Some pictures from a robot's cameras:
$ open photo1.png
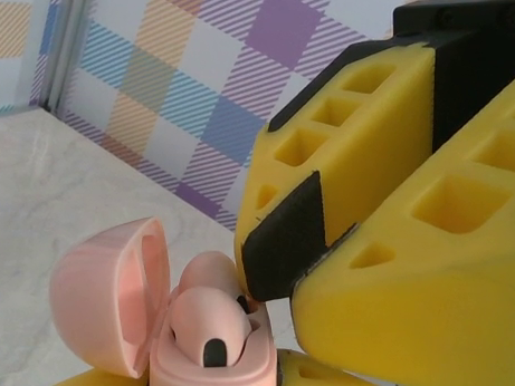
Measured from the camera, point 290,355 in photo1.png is 8.2cm away.
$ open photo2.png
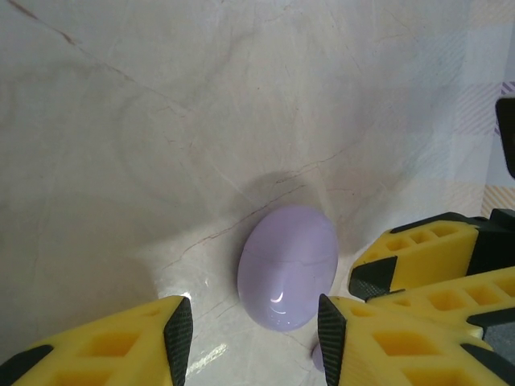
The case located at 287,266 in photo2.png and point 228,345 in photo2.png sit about 4.4cm from each other.
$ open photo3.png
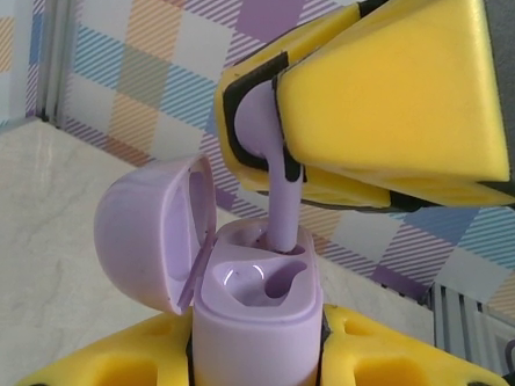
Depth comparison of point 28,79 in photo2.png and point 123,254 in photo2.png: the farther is point 123,254 in photo2.png.
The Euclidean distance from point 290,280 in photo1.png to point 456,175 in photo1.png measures 3.7cm.
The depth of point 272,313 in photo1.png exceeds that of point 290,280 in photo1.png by 50.4cm.
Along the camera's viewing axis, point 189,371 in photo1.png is 6.0cm out.
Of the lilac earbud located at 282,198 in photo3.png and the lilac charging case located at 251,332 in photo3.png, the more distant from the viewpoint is the lilac earbud.
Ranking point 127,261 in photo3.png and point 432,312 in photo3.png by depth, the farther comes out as point 432,312 in photo3.png.
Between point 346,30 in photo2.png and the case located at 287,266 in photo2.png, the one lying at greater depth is point 346,30 in photo2.png.
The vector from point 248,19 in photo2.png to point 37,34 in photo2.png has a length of 6.3cm.
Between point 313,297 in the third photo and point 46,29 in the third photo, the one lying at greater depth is point 46,29 in the third photo.
